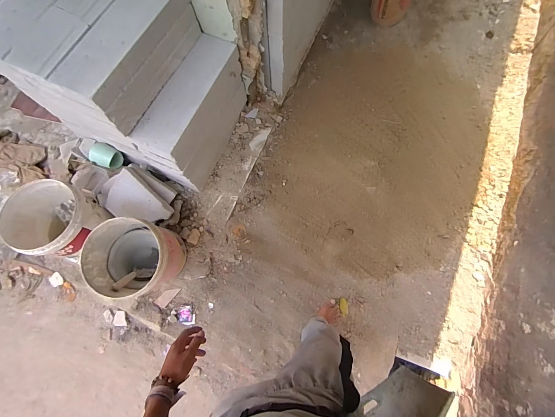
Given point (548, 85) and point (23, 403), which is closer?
point (23, 403)

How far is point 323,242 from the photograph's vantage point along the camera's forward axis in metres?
1.442

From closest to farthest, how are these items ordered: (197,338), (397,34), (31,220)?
(197,338)
(31,220)
(397,34)

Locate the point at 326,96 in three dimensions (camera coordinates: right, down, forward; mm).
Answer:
(279, -644, 1593)

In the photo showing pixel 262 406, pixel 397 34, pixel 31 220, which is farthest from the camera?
pixel 397 34

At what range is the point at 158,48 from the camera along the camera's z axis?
107.8 cm

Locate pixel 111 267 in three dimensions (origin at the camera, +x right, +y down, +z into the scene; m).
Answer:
(-0.694, 0.247, 1.156)

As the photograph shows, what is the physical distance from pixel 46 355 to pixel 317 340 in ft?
4.309

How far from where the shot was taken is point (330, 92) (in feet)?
5.251

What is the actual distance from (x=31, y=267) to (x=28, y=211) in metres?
0.468

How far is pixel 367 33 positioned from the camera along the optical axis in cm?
180.7

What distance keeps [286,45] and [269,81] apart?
0.238 meters

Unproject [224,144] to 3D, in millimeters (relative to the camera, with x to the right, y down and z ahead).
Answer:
(-295, -353, 1535)

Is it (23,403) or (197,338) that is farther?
(23,403)

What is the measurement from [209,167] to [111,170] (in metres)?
0.483

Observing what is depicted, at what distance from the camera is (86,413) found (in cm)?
124.5

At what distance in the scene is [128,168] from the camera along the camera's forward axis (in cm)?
128.1

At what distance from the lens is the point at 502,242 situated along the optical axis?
1391 millimetres

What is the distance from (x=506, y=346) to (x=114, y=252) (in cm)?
167.6

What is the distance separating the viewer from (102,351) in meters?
1.316

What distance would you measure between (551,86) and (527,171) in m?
0.471

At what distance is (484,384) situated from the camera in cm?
119.6

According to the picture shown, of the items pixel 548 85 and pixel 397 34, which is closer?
pixel 548 85
